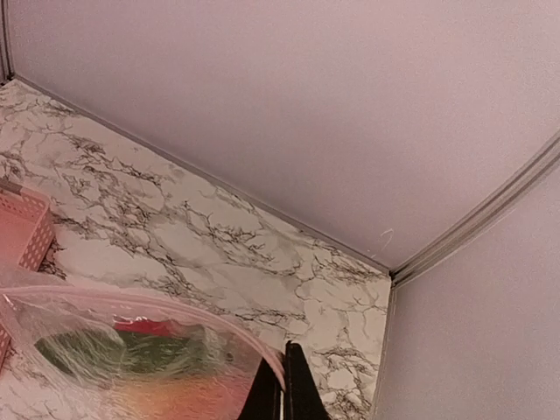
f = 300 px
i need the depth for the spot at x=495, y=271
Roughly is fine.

39 centimeters

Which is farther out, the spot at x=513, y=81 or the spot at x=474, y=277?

the spot at x=474, y=277

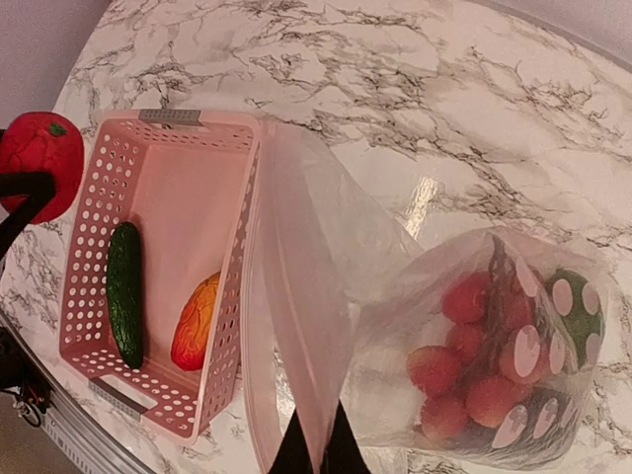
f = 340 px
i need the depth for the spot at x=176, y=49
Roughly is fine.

41 centimeters

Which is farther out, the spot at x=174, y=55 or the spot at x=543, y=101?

the spot at x=174, y=55

